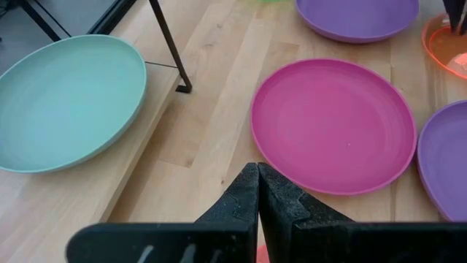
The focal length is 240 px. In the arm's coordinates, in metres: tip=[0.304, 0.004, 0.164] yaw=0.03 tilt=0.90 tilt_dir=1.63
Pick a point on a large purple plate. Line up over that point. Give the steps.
Large purple plate: at (441, 150)
Going straight down, the gripper lands at: (251, 233)
Gap right in the picture ≈ 0.226 m
Gap up in the picture ≈ 0.084 m
Picture right, in the arm's axes = (cos(yaw), sin(yaw)) = (cos(0.03), sin(0.03)) = (1.000, 0.030)
Picture up, in the arm's axes = (-sin(yaw), cos(yaw)) = (-0.030, 1.000)
Move = gap right · picture right + gap up · picture up = 0.226 · (1.000, 0.030) + 0.084 · (-0.030, 1.000) = (0.223, 0.091) m
New position = tip + move = (0.304, 0.004) + (0.223, 0.091) = (0.527, 0.095) m
Distance to move = √(0.223² + 0.091²) = 0.241 m
Lined up to begin with (within 0.02 m)? 0.241 ≥ 0.02, so no
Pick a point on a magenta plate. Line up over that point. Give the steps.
Magenta plate: at (333, 126)
Going straight down, the gripper lands at: (251, 233)
Gap right in the picture ≈ 0.109 m
Gap up in the picture ≈ 0.125 m
Picture right, in the arm's axes = (cos(yaw), sin(yaw)) = (cos(0.03), sin(0.03)) = (1.000, 0.030)
Picture up, in the arm's axes = (-sin(yaw), cos(yaw)) = (-0.030, 1.000)
Move = gap right · picture right + gap up · picture up = 0.109 · (1.000, 0.030) + 0.125 · (-0.030, 1.000) = (0.105, 0.128) m
New position = tip + move = (0.304, 0.004) + (0.105, 0.128) = (0.409, 0.132) m
Distance to move = √(0.105² + 0.128²) = 0.166 m
Lined up to begin with (within 0.02 m)? 0.166 ≥ 0.02, so no
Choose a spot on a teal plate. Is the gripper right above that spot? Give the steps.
Teal plate: at (74, 87)
Going straight down, the gripper lands at: (251, 233)
Gap right in the picture ≈ -0.226 m
Gap up in the picture ≈ 0.171 m
Picture right, in the arm's axes = (cos(yaw), sin(yaw)) = (cos(0.03), sin(0.03)) = (1.000, 0.030)
Picture up, in the arm's axes = (-sin(yaw), cos(yaw)) = (-0.030, 1.000)
Move = gap right · picture right + gap up · picture up = -0.226 · (1.000, 0.030) + 0.171 · (-0.030, 1.000) = (-0.231, 0.164) m
New position = tip + move = (0.304, 0.004) + (-0.231, 0.164) = (0.073, 0.168) m
Distance to move = √((-0.231)² + 0.164²) = 0.283 m
Lined up (within 0.02 m)? 0.283 ≥ 0.02, so no
